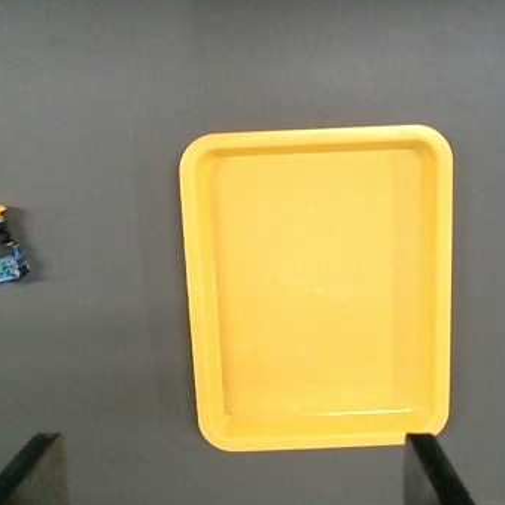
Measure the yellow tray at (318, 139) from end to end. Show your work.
Actual size ≈ 33.4 cm
Edges: (314, 130), (328, 447)
Apparent size = sqrt((328 - 314)^2 + (447 - 130)^2) = 317 px
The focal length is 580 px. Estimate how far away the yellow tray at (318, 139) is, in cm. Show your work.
Depth = focal length * actual size / apparent size = 580 * 33.4 / 317 = 61.1 cm
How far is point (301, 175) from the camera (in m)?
0.587
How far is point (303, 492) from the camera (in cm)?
65.6
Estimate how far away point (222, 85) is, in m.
0.575
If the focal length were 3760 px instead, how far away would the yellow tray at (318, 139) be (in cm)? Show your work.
Depth = focal length * actual size / apparent size = 3760 * 33.4 / 317 = 396.2 cm
